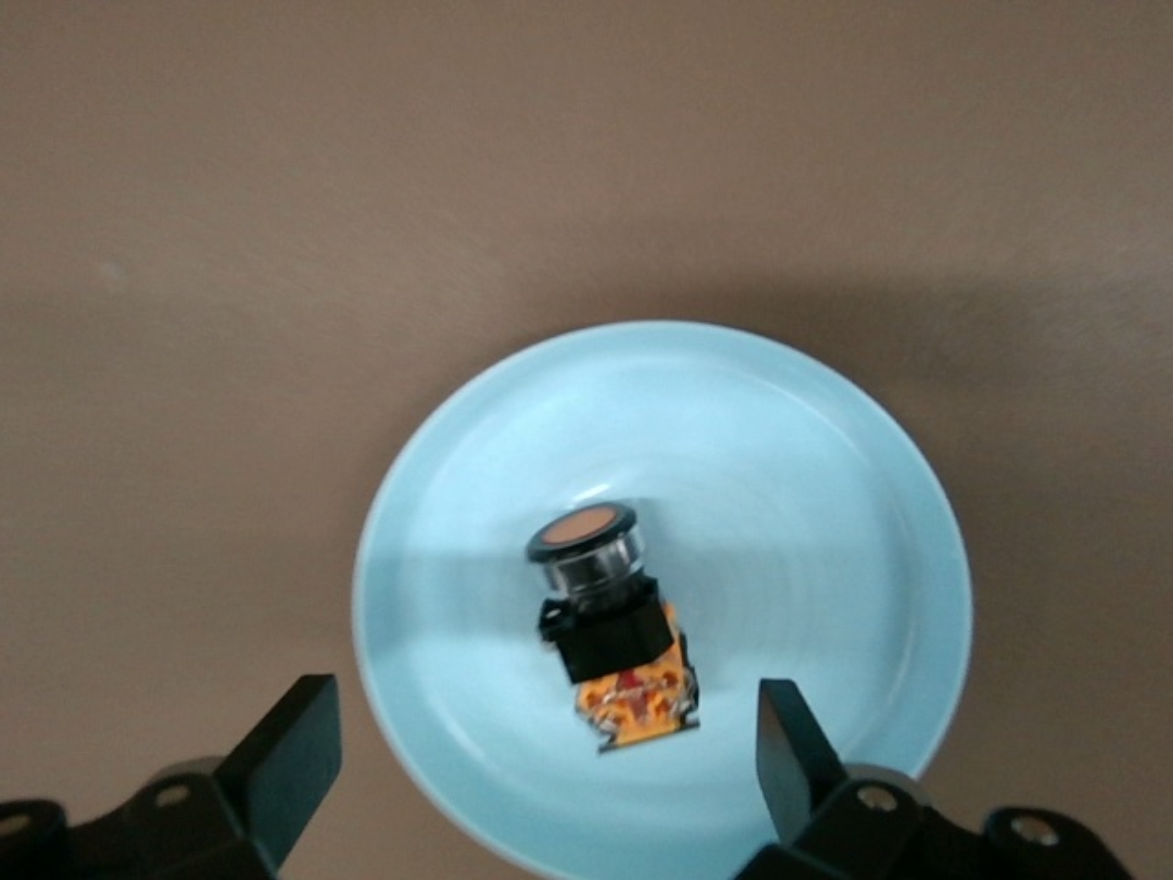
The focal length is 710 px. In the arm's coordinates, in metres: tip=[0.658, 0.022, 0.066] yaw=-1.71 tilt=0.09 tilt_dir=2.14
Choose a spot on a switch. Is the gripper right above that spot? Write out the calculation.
Switch: at (609, 622)
Spot straight below the gripper: (564, 649)
Gap right in the picture: about 0.013 m
Gap up in the picture: about 0.009 m
Picture right, in the arm's axes = (cos(yaw), sin(yaw)) = (cos(-1.71), sin(-1.71)) = (-0.139, -0.990)
Picture up, in the arm's axes = (-sin(yaw), cos(yaw)) = (0.990, -0.139)
Move = gap right * picture right + gap up * picture up = 0.013 * (-0.139, -0.990) + 0.009 * (0.990, -0.139) = (0.007, -0.014) m
New position = tip + move = (0.658, 0.022) + (0.007, -0.014) = (0.665, 0.008) m
Distance to move = sqrt(0.007^2 + (-0.014)^2) = 0.016 m
Lined up (within 0.02 m)? 0.016 < 0.02, so yes
